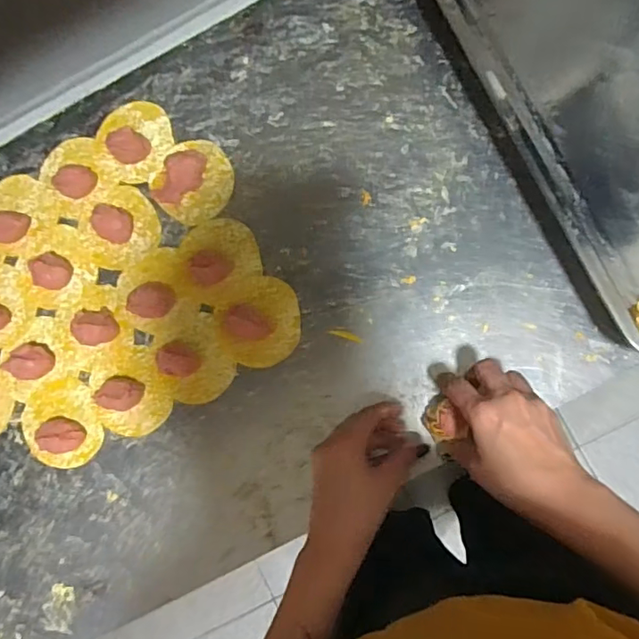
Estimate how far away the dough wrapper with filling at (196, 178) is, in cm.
52.0
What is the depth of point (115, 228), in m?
0.506
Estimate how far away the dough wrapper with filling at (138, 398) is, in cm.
50.3
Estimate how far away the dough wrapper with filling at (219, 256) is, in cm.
50.5
